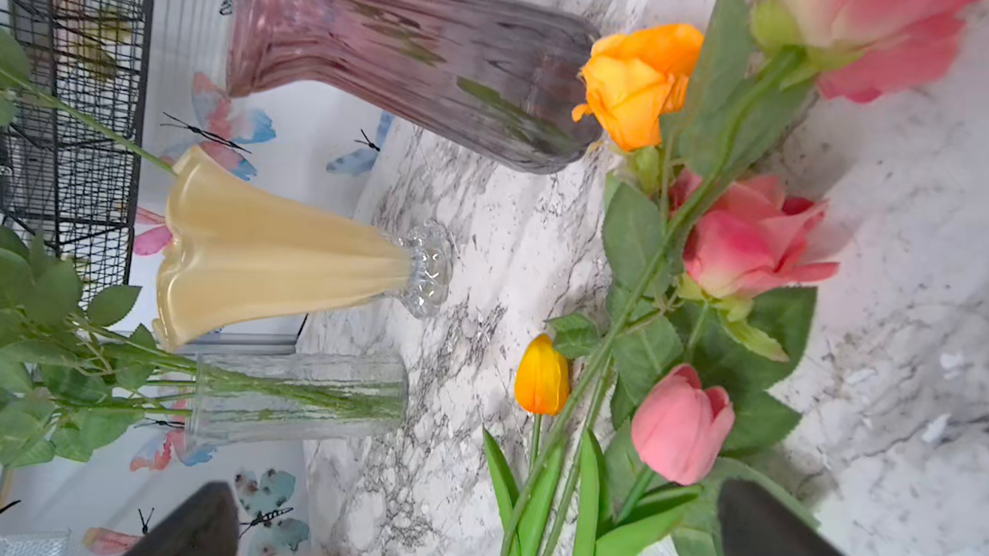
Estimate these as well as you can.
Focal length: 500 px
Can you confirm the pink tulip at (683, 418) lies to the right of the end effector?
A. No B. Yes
B
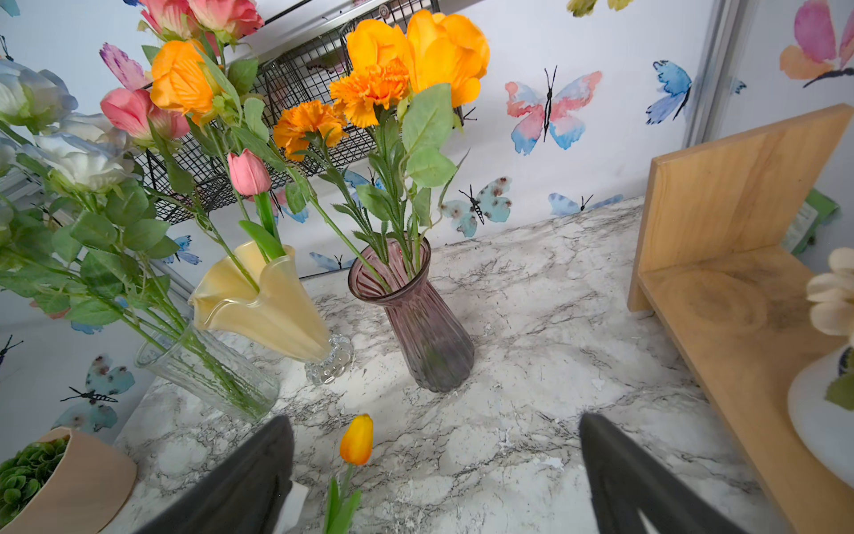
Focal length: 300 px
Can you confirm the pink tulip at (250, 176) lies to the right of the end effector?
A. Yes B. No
B
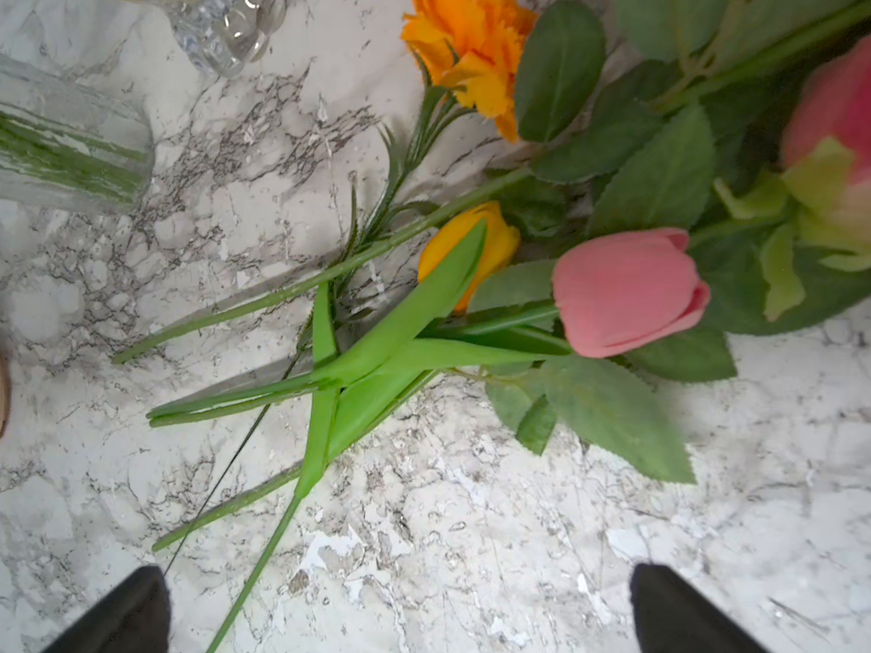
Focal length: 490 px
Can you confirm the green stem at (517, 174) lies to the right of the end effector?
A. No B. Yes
B
